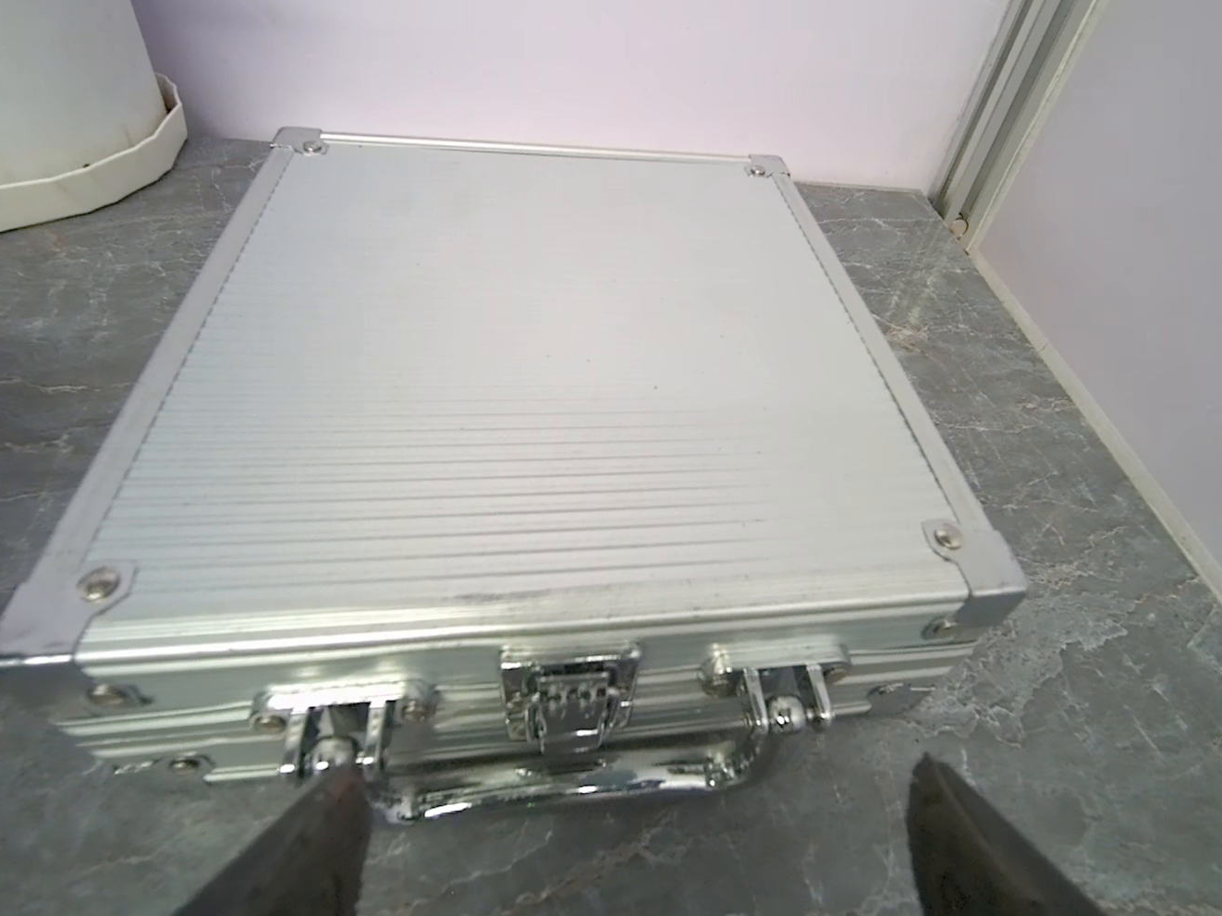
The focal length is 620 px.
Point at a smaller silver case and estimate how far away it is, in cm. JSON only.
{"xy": [509, 409], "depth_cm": 16.1}
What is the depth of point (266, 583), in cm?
12.3
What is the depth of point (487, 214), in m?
0.222
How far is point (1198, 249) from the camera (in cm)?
29.5
